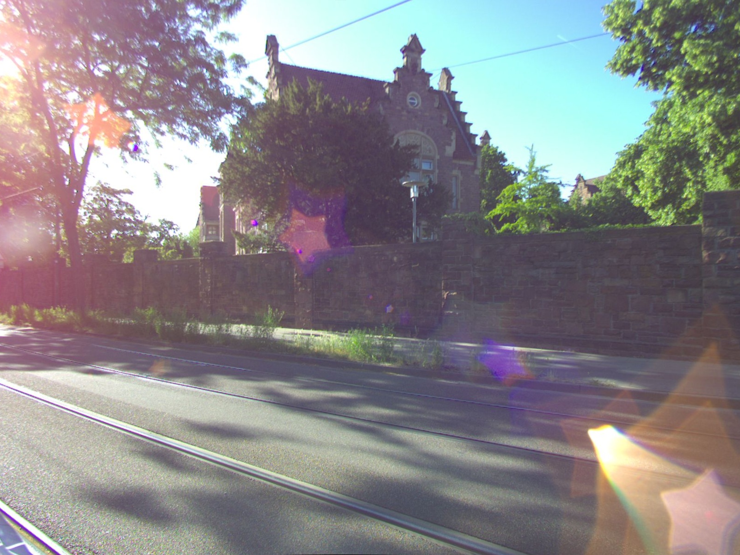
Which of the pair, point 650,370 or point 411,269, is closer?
point 650,370

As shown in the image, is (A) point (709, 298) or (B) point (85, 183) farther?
(B) point (85, 183)

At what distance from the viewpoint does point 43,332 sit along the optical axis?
49.5 ft

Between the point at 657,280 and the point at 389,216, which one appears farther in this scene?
the point at 389,216

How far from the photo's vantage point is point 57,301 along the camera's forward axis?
75.9 ft

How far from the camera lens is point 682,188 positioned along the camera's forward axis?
16.5m

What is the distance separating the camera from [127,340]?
39.8 feet

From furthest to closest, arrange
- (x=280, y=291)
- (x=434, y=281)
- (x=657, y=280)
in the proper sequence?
(x=280, y=291), (x=434, y=281), (x=657, y=280)

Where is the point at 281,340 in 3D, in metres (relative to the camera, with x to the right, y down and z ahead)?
(-2.19, 1.50, 11.30)

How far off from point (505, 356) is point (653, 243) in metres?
3.24

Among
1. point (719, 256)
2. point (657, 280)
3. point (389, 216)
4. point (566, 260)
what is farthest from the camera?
point (389, 216)

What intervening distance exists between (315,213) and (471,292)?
38.7 ft

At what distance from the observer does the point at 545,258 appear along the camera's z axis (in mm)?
9558

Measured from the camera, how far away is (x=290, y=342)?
33.5 feet

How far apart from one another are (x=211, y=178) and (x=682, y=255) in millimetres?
17161

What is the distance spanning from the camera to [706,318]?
8059 mm

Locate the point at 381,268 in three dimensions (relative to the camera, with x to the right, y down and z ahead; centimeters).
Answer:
(29, -23, 1186)

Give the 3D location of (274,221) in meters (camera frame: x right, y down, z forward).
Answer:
(-5.05, -2.90, 24.21)

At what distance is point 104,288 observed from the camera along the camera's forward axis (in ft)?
67.9

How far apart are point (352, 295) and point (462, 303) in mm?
3158

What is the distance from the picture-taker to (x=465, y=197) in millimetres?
38126

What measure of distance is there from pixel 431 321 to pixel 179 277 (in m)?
10.7

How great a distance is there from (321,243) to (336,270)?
1251 millimetres
